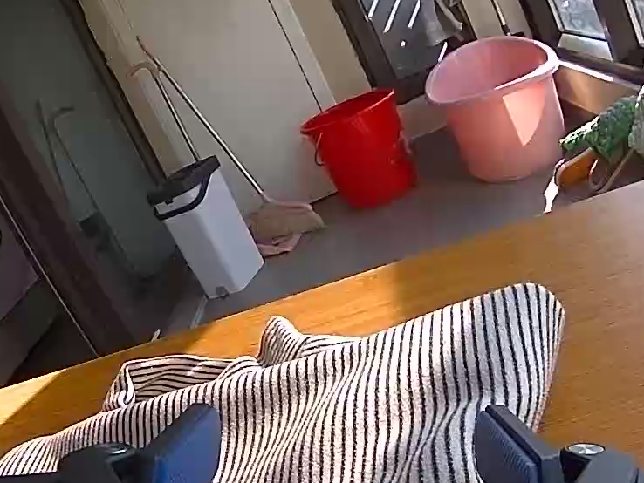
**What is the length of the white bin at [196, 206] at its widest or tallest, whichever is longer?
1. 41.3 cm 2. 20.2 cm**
1.

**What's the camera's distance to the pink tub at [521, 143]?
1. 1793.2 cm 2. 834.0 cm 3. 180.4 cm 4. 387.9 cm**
3.

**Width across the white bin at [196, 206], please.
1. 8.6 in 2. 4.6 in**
1.

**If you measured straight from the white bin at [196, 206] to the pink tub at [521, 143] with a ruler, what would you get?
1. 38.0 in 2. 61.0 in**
1.

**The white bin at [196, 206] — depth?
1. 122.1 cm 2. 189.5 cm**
2.

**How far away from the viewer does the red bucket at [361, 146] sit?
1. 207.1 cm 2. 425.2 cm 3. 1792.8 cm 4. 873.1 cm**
1.

